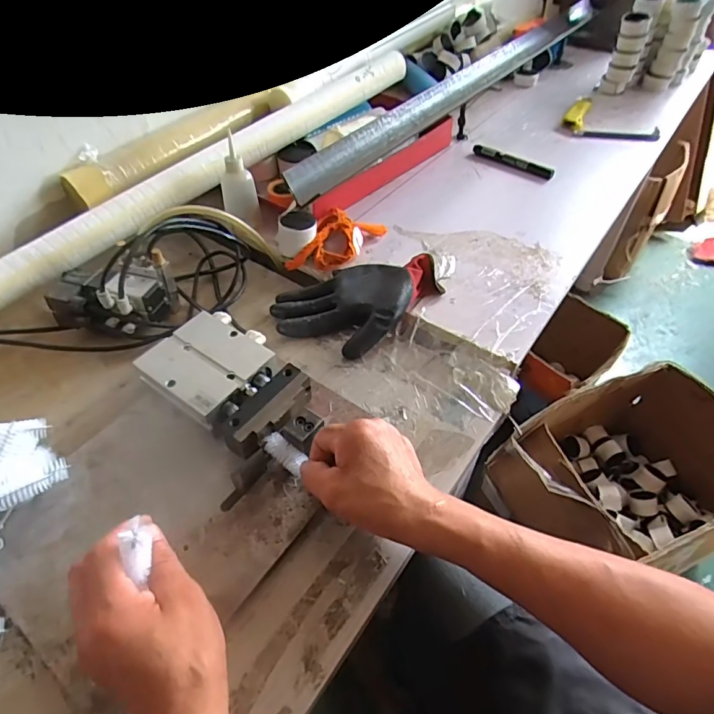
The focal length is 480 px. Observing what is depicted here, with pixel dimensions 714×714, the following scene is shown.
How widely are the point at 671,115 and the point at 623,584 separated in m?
1.083

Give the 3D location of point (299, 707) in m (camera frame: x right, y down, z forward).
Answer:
(-0.040, 0.245, 0.338)

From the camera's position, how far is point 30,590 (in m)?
0.377

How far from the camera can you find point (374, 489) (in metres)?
0.354

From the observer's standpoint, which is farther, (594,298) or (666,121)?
(594,298)

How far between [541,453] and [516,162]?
529 mm

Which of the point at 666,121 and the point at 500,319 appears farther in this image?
the point at 666,121

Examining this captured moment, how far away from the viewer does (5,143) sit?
0.567 m

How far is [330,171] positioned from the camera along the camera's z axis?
649 mm

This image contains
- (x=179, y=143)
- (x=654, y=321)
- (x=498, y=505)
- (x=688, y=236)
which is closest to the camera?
(x=179, y=143)

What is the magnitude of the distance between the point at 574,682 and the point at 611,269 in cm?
156.7

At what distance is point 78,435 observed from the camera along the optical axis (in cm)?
49.1

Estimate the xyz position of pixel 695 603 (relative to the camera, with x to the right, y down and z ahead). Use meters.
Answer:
(0.218, 0.158, 0.314)

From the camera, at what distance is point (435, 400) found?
0.513m

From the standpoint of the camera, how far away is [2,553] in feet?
1.288

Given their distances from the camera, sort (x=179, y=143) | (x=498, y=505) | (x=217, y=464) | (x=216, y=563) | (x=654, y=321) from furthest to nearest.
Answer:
1. (x=654, y=321)
2. (x=498, y=505)
3. (x=179, y=143)
4. (x=217, y=464)
5. (x=216, y=563)

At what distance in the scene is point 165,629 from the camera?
0.970ft

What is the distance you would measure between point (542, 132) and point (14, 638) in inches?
40.68

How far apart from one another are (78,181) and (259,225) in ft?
0.780

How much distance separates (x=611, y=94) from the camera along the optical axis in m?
1.039

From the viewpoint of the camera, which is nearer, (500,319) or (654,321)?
(500,319)

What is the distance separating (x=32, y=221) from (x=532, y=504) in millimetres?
919

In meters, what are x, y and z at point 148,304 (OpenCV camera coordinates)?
(-0.244, -0.062, 0.558)
